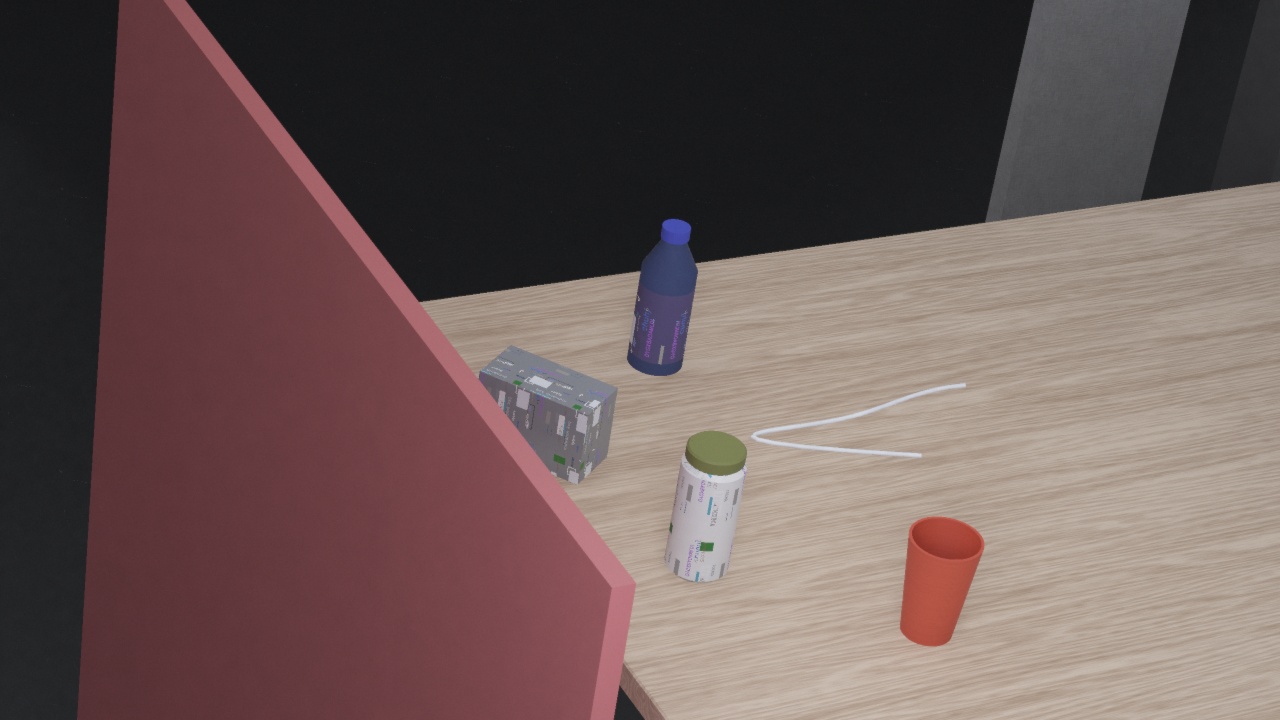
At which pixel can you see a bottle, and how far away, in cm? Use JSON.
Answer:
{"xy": [664, 303], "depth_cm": 344.0}

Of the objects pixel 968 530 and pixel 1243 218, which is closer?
pixel 968 530

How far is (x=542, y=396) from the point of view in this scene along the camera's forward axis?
128.62 inches

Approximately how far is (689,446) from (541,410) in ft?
0.696

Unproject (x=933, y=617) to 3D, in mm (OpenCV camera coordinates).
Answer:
(277, 243, 3123)

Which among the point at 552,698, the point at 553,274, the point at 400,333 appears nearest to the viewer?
the point at 552,698

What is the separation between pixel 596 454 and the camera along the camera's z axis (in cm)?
331.2

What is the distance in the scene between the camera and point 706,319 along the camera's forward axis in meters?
3.599

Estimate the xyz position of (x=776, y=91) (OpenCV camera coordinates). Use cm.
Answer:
(24.7, -48.6, 597.8)

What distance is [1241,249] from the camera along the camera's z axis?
3901 millimetres

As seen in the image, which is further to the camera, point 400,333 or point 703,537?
point 703,537

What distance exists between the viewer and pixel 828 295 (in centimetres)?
367.9

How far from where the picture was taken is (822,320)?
363.1cm

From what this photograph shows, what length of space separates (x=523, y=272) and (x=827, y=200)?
62.7cm

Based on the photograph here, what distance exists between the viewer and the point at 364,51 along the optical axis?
5891 millimetres

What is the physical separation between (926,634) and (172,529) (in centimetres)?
75.2

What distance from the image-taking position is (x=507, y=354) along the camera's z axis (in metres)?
3.323

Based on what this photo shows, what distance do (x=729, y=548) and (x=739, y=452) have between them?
4.13 inches
